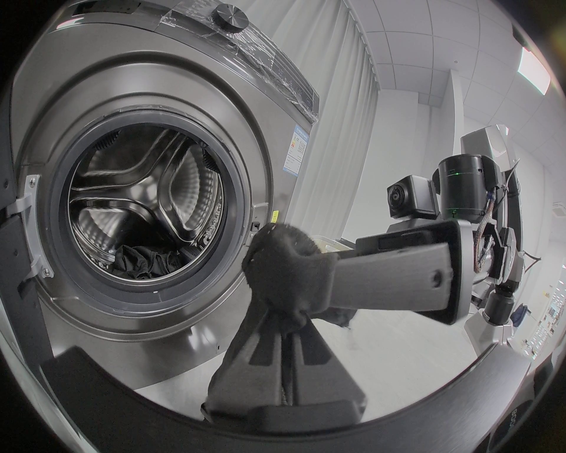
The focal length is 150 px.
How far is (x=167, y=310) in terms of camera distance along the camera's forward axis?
0.222 meters

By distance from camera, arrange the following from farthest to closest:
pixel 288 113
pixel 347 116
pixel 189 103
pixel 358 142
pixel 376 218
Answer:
pixel 376 218
pixel 358 142
pixel 347 116
pixel 288 113
pixel 189 103

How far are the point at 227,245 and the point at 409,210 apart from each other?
299 millimetres

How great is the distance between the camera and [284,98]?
0.803 feet

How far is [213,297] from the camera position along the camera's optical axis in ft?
1.049

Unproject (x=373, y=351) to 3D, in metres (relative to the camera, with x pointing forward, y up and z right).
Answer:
(0.538, -0.606, 0.441)

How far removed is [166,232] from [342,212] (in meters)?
2.081

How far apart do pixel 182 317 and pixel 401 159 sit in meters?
2.901

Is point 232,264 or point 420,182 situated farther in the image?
point 232,264

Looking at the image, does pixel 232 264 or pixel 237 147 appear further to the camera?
pixel 232 264

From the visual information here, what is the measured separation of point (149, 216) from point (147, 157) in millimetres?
171

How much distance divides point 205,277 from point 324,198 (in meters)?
1.350

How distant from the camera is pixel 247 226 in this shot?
0.323 m

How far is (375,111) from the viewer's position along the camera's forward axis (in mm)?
2033

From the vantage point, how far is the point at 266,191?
0.326 m

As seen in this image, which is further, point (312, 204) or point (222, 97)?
point (312, 204)

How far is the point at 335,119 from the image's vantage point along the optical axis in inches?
44.98

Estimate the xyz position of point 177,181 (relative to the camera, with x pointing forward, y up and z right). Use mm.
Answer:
(423, 143, -334)

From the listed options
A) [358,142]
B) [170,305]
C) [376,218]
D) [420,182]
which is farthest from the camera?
[376,218]

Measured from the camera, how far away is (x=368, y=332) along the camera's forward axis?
67.0 cm

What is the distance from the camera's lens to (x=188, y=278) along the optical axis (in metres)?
0.295

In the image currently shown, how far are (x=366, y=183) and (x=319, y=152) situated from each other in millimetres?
1537

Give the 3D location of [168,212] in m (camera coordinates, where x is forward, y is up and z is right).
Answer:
(0.420, 0.045, -0.362)
